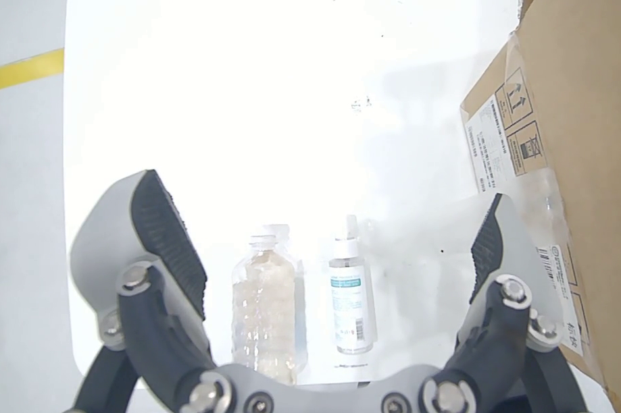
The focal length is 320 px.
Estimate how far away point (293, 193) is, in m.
0.385
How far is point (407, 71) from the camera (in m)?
0.378
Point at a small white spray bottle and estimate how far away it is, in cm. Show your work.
Pixel: (351, 293)
Endpoints: (345, 221), (356, 356)
Apparent size = sqrt((356 - 345)^2 + (356 - 221)^2) = 135 px
True size ≈ 13.7 cm
Distance from the camera = focal length * true size / apparent size = 320 * 13.7 / 135 = 32.5 cm
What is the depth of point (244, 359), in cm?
35.5
